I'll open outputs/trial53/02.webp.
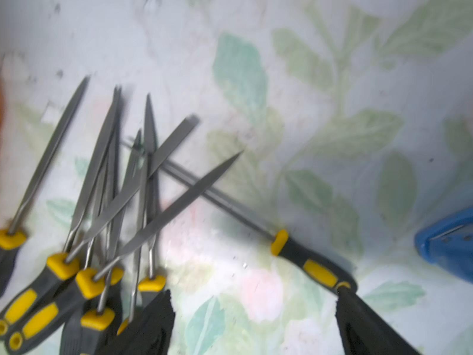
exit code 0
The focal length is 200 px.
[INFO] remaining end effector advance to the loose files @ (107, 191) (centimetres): 6
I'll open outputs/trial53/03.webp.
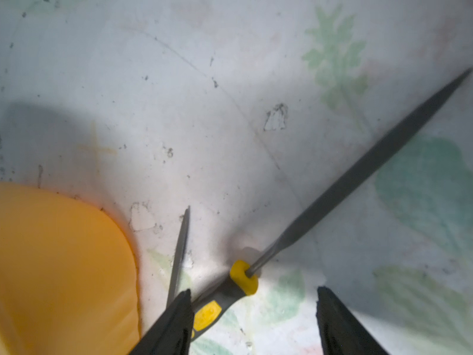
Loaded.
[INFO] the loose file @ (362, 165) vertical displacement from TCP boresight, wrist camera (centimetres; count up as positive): +6
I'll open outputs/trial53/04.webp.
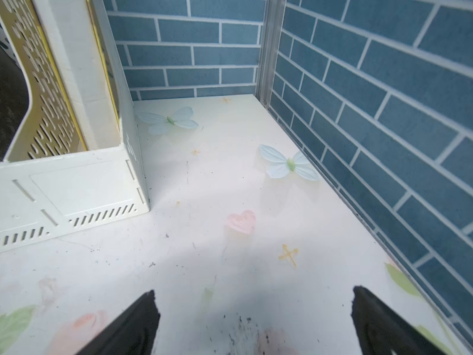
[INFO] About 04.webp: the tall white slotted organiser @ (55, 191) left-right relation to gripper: left
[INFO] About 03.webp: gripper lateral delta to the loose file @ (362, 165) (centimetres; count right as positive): +5
